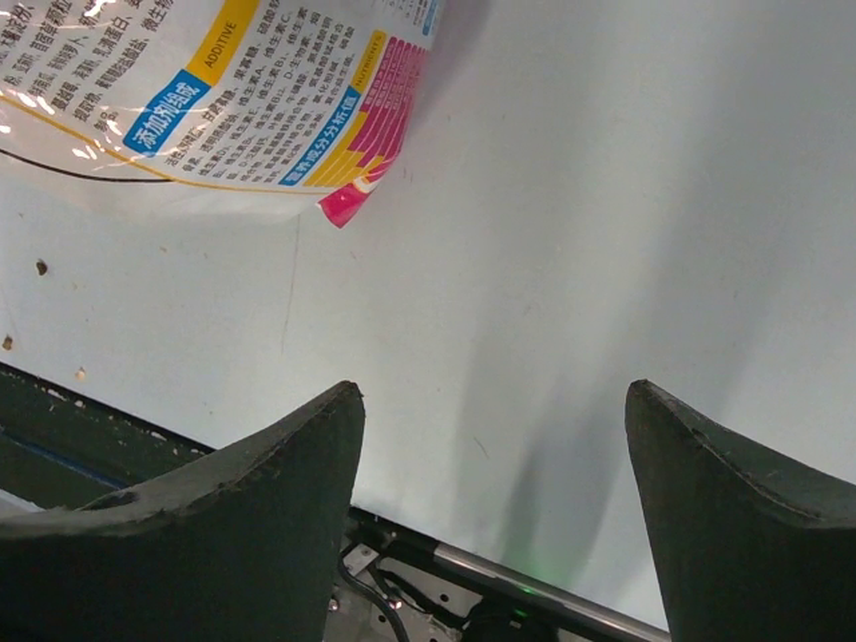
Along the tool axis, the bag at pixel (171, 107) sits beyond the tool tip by 3.2 in.
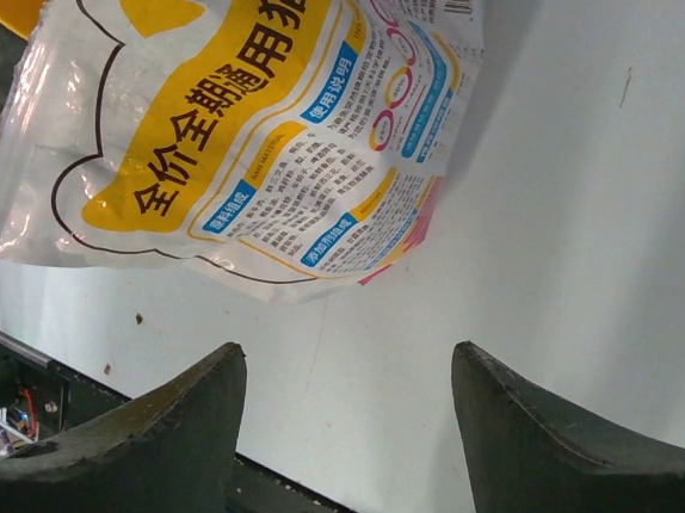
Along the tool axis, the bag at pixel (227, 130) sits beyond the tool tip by 3.2 in.
